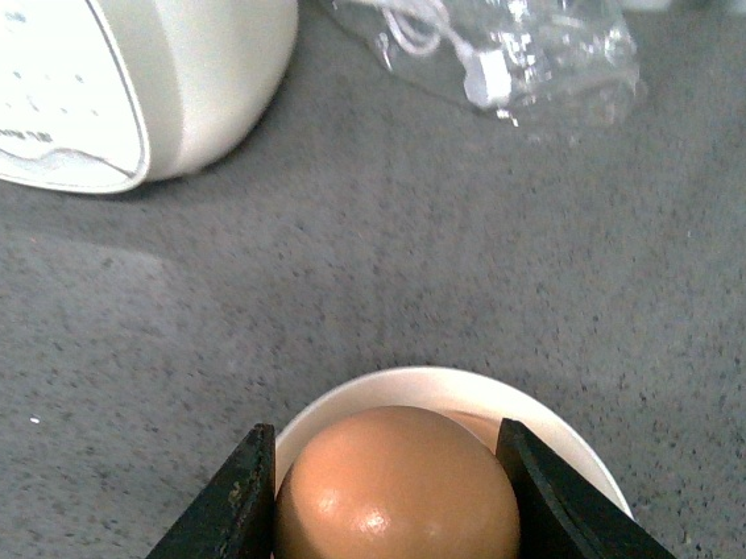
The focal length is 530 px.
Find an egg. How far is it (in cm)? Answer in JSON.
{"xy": [397, 508], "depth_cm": 8.0}
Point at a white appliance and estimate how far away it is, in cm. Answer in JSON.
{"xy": [69, 95], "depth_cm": 23.5}
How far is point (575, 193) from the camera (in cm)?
29.5
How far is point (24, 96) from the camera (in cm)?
24.1
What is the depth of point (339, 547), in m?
0.080
